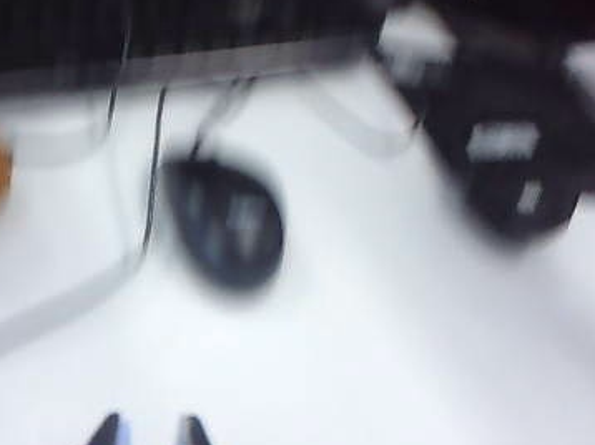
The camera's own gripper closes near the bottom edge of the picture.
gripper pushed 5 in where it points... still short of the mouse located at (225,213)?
Yes
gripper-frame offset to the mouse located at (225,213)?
0.2 in right, 5.7 in down, 9.7 in forward
